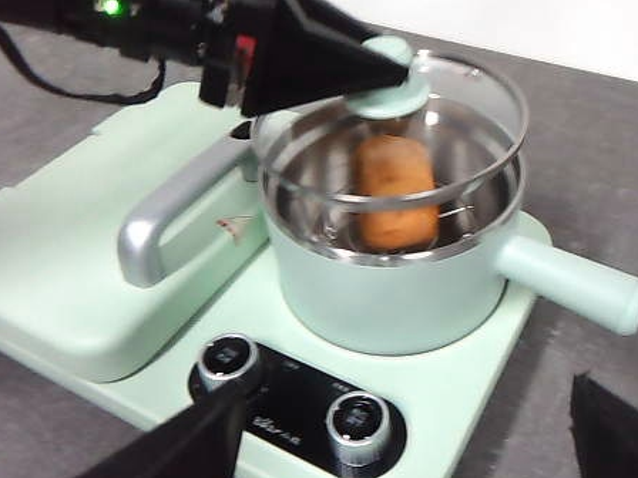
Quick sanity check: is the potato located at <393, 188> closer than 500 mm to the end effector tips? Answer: Yes.
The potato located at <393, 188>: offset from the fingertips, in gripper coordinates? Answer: Left: 7 mm, down: 31 mm, forward: 252 mm.
